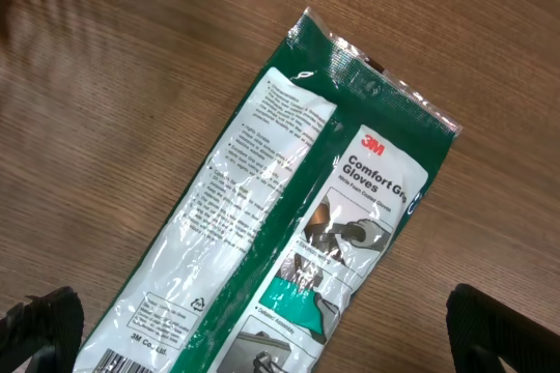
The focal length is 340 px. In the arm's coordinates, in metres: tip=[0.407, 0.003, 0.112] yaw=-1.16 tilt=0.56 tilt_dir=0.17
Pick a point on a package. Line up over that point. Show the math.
Package: at (294, 210)
Where the gripper would land: (243, 257)
Gap right in the image ≈ 0.031 m
Gap up in the image ≈ 0.029 m
Image right, in the arm's axes = (cos(yaw), sin(yaw)) = (cos(-1.16), sin(-1.16)) = (0.399, -0.917)
Image up, in the arm's axes = (-sin(yaw), cos(yaw)) = (0.917, 0.399)
Move = gap right × image right + gap up × image up = 0.031 × (0.399, -0.917) + 0.029 × (0.917, 0.399) = (0.039, -0.017) m
Goal = tip + move = (0.407, 0.003) + (0.039, -0.017) = (0.446, -0.014) m
Distance to move = √(0.039² + (-0.017)²) = 0.043 m
Lined up to begin with (within 0.02 m)? 0.043 ≥ 0.02, so no
